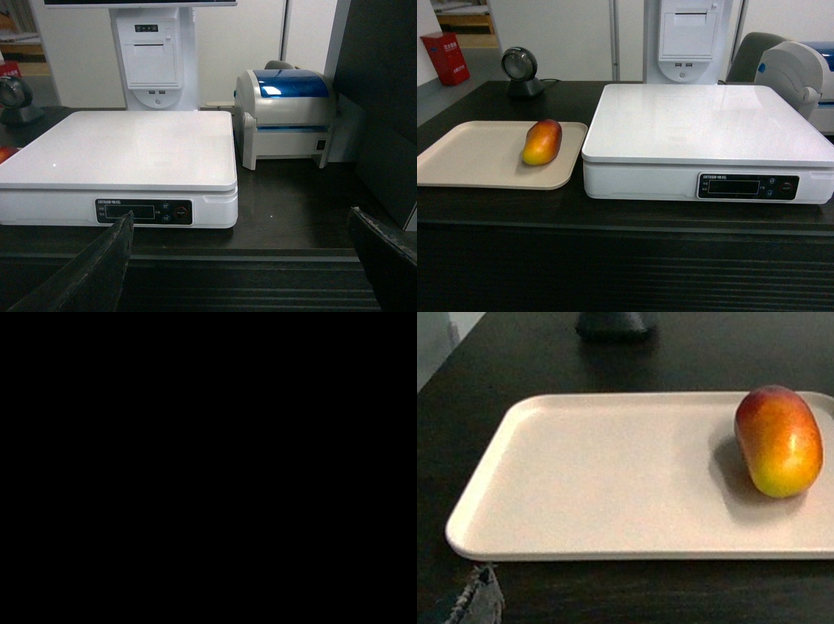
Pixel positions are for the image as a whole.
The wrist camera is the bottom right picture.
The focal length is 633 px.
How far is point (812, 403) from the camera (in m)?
0.58
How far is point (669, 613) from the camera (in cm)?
37.8
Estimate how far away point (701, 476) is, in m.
0.49
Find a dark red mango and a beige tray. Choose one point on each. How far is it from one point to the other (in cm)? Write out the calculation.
Dark red mango: pixel (778, 440), depth ≈ 44.3 cm
Beige tray: pixel (603, 484), depth ≈ 48.6 cm
Difference in the image plane ≈ 13.3 cm
Depth difference = 48.6 − 44.3 = 4.3 cm
Distance = √(difference in the image plane² + depth difference²) = √(13.3² + 4.3²) = 14.0 cm
